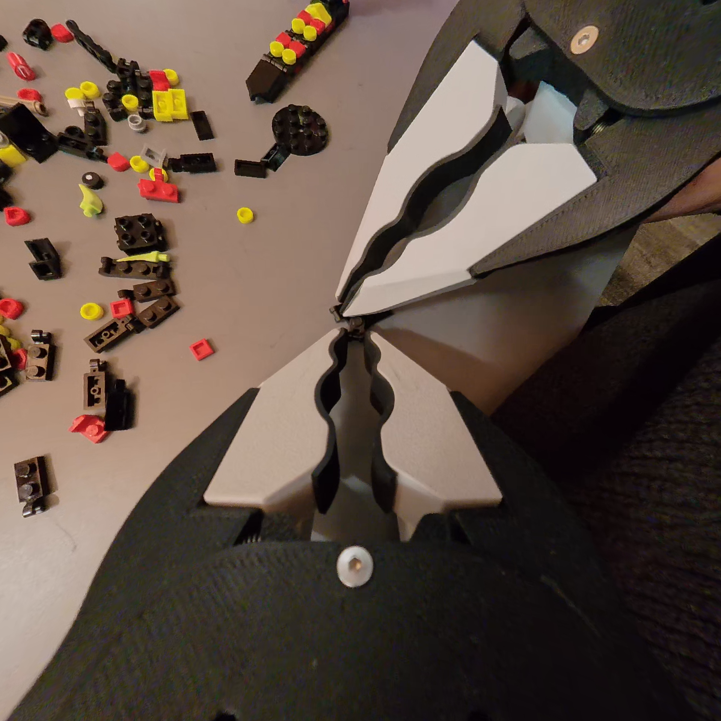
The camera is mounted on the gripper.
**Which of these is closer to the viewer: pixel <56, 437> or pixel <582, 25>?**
That's pixel <582, 25>.

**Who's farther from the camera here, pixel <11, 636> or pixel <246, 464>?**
Probably pixel <11, 636>.

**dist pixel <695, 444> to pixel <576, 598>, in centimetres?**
Just about 8.7 cm.

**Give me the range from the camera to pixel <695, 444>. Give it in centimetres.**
It's about 9.7 cm away.

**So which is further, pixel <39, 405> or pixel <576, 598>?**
Pixel <39, 405> is farther.

